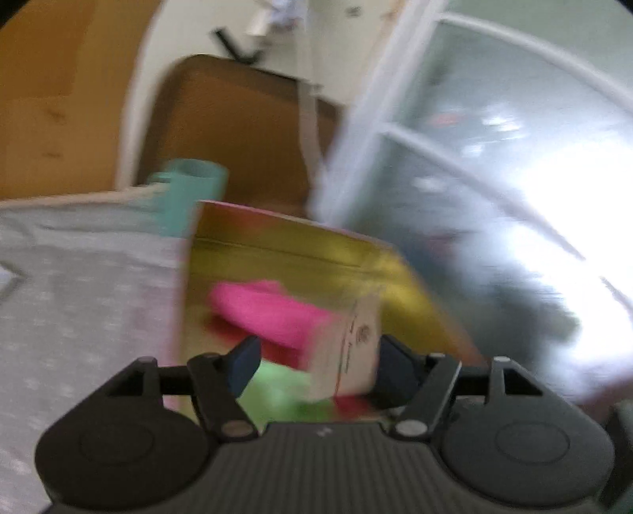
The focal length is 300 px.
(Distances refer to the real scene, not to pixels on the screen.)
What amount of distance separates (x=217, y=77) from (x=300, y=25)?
0.159 metres

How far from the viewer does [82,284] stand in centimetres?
22.1

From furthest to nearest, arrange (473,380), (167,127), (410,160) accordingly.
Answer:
1. (410,160)
2. (167,127)
3. (473,380)

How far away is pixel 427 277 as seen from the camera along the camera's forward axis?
0.437 m

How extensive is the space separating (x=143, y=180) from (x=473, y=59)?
20.19 inches

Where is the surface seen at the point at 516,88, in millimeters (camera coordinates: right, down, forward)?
(280, -264, 298)

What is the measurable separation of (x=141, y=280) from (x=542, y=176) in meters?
0.510

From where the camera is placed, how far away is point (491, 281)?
1.220 ft

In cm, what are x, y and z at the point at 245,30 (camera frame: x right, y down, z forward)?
(-10.1, -30.9, 27.7)

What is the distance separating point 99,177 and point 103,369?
0.250 metres

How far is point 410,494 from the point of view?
0.039 metres

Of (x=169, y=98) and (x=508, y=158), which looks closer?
(x=169, y=98)

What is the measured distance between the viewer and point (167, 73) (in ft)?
0.830

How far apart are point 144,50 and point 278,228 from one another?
286 millimetres

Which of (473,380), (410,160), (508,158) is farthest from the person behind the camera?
(410,160)

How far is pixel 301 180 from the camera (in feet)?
1.646

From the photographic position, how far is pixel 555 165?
0.290 metres

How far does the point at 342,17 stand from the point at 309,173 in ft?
0.958

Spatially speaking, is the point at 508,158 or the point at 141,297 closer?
the point at 141,297

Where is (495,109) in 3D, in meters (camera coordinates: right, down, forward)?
(0.251, -0.234, 0.328)

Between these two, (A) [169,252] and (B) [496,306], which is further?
(B) [496,306]

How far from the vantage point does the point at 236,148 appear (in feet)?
1.222

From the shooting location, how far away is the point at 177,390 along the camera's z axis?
8.1 centimetres
